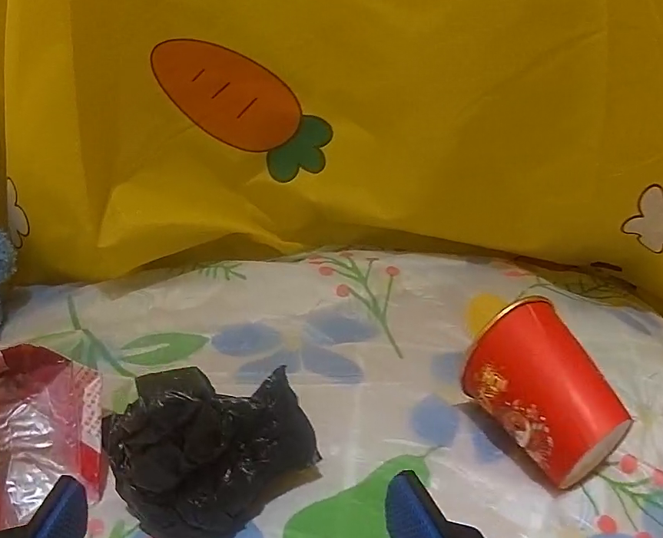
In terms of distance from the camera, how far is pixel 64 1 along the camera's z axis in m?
0.247

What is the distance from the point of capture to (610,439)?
0.632ft

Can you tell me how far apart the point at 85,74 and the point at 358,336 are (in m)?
0.269

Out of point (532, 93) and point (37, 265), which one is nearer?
point (532, 93)

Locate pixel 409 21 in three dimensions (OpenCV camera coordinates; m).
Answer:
(0.064, -0.179, 0.306)

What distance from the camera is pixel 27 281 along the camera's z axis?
371mm

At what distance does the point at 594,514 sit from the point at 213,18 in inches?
16.82

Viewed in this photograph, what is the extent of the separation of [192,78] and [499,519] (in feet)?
1.247

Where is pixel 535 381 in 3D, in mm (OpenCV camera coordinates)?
(103, 50, 216)

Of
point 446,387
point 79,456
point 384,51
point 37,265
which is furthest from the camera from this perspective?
point 37,265

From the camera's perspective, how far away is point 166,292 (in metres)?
0.358

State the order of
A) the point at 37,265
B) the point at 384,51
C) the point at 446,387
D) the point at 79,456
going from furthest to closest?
1. the point at 37,265
2. the point at 384,51
3. the point at 446,387
4. the point at 79,456

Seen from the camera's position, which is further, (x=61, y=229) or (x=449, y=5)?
(x=61, y=229)

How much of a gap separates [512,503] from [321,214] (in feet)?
0.922

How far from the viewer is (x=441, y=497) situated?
0.205m

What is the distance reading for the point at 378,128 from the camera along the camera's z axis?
1.201 ft

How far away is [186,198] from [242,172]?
0.057 meters

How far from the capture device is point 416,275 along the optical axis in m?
0.381

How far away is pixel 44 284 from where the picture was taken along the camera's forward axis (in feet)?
1.212

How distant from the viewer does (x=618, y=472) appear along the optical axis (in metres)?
0.214

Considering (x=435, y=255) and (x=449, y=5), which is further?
(x=435, y=255)

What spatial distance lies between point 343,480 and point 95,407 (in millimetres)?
133

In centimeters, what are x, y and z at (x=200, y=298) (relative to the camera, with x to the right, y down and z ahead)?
(-10.0, 2.2, 35.4)
